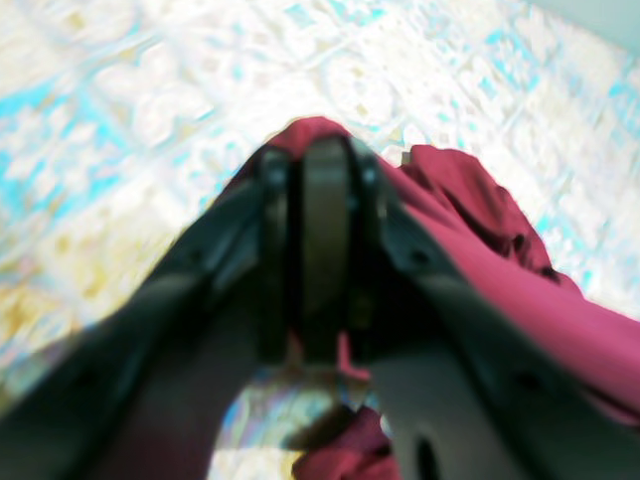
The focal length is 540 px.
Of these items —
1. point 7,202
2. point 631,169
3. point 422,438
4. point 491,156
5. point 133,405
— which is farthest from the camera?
point 631,169

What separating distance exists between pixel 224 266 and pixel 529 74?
0.67m

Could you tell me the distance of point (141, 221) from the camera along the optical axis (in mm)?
348

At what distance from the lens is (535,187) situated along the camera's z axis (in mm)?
576

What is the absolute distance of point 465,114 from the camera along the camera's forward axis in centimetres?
56.2

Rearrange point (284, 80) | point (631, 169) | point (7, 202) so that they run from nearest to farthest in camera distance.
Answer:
point (7, 202) < point (284, 80) < point (631, 169)

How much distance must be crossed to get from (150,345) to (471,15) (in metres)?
0.67

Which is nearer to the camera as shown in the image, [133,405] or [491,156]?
[133,405]

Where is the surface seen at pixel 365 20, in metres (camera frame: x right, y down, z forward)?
(0.046, -0.224, 0.536)

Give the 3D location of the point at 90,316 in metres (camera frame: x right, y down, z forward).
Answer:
(-0.132, 0.043, 0.313)

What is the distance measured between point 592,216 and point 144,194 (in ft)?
1.64

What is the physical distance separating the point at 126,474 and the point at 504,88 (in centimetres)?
63.5

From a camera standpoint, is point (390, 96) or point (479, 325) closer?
point (479, 325)

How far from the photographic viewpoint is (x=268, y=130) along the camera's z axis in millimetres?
427

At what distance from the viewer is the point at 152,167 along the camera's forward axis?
0.36 metres

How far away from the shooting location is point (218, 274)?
3.33 inches

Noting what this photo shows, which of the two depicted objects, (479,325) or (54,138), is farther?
(54,138)

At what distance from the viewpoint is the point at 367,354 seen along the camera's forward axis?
10.5 centimetres

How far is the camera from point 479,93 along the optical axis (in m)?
0.59

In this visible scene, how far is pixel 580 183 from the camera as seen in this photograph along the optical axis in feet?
2.05

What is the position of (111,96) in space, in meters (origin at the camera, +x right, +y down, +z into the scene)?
(-0.144, -0.099, 0.368)

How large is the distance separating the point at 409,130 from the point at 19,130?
329mm

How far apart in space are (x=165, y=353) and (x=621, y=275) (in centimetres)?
63.6
